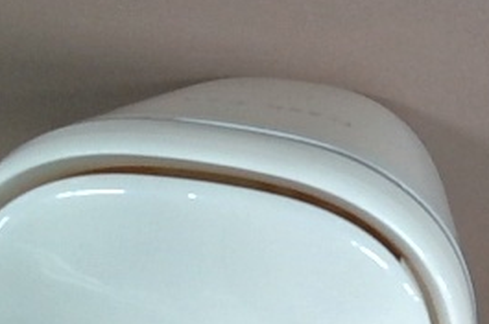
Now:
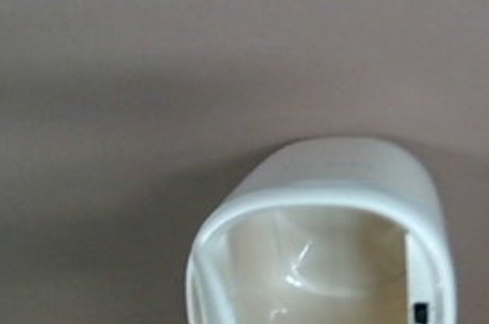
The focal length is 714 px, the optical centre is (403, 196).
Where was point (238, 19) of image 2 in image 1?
out of view
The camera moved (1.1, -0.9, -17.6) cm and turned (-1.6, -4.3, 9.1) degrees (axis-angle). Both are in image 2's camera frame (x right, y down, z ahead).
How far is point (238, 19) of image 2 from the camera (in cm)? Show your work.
In image 1: out of view, so can't triangulate
Estimated depth ~ 43.3 cm
